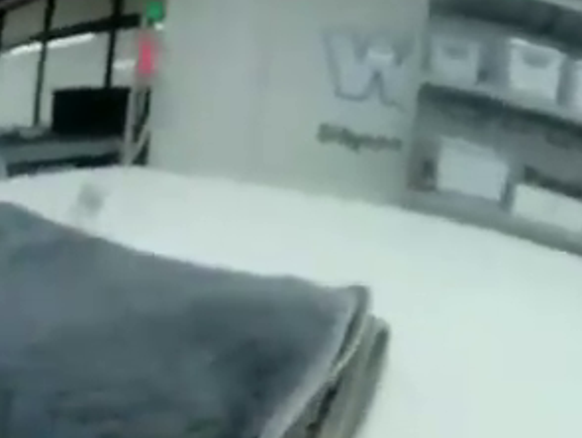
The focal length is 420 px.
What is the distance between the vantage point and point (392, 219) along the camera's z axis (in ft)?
2.562

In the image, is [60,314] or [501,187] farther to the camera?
[501,187]

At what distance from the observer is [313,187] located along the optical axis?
8.669 feet

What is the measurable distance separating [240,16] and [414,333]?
265.2 centimetres

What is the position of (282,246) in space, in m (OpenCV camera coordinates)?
(-0.010, 0.031, 0.465)

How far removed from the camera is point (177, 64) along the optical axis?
2.589m

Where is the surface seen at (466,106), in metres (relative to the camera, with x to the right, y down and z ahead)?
(1.041, -0.684, 2.288)

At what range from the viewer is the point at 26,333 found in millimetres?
151

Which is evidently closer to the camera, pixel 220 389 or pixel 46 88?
pixel 220 389

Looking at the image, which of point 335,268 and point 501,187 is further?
point 501,187

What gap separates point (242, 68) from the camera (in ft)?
8.422

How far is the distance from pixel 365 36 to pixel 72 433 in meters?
2.657

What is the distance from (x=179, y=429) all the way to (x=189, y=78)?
274.5 centimetres

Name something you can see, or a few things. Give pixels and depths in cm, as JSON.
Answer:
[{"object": "towel", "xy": [90, 353], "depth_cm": 14.7}]

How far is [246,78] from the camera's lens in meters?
2.577

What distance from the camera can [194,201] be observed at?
2.265 feet

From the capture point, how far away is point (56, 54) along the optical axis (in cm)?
358.1

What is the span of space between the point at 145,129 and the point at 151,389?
2.679 meters
